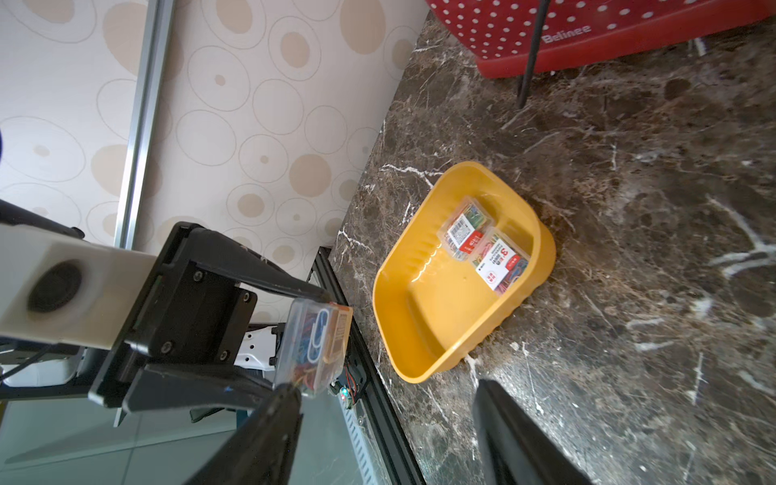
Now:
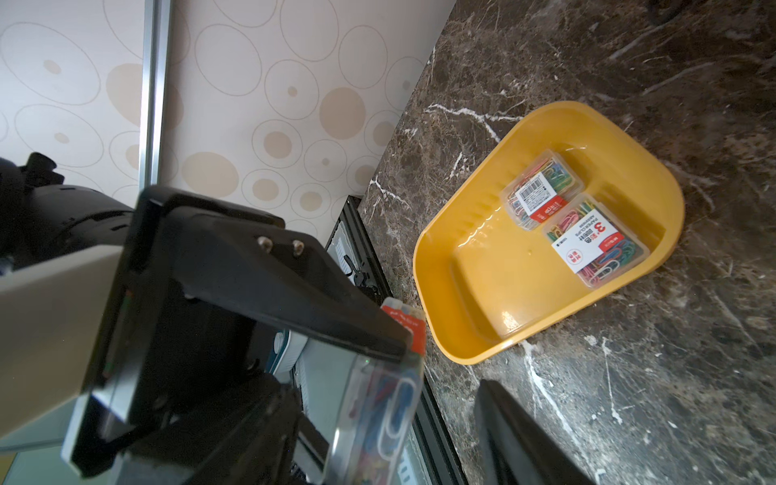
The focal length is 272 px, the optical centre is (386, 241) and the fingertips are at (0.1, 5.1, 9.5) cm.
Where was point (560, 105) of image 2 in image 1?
[464, 164]
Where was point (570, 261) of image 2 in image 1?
[489, 281]
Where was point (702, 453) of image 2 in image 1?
[596, 424]
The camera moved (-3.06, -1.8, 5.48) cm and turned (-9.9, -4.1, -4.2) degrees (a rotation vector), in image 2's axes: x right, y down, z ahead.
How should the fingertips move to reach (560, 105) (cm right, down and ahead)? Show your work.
In image 1: (464, 164)
Lens distortion: small
Without the rotation = (464, 164) rotated by (9.9, 4.1, 4.2) degrees = (499, 115)
Disparity in x = 499 − 560 = -61 px
Pixels from centre = 499 − 386 = 113 px
Depth = (focal length × move right − pixels from centre × move ahead) ÷ disparity = (272 × (-3.06) − 113 × 5.48) ÷ (-61) = (-832.32 − 619.24) ÷ (-61) = -1451.56 ÷ (-61) = 23.8 cm
Right of the camera ≈ 15.3 cm
Down from the camera ≈ -11.1 cm
From the fingertips = (right, down, depth) − fingertips = (15.3, -11.1, 23.8) − (0.1, 5.1, 9.5) = (15.2, -16.2, 14.3) cm
Would closing now pinch that exact spot? no
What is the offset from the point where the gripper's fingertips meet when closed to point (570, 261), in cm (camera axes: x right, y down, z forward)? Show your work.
In image 1: (489, 281)
Lens distortion: small
Without the rotation = (489, 281) rotated by (9.9, 4.1, 4.2) degrees = (509, 242)
Disparity in x = 509 − 570 = -61 px
Pixels from centre = 509 − 386 = 123 px
Depth = (focal length × move right − pixels from centre × move ahead) ÷ disparity = (272 × (-3.06) − 123 × 5.48) ÷ (-61) = (-832.32 − 674.04) ÷ (-61) = -1506.36 ÷ (-61) = 24.7 cm
Right of the camera = (x − centre x) × depth ÷ focal length = (570 − 386) × 24.7 ÷ 272 = 16.7 cm
Down from the camera = (y − centre y) × depth ÷ focal length = (261 − 241) × 24.7 ÷ 272 = 1.8 cm
From the fingertips = (right, down, depth) − fingertips = (16.7, 1.8, 24.7) − (0.1, 5.1, 9.5) = (16.6, -3.3, 15.2) cm
Would closing now pinch that exact spot? no
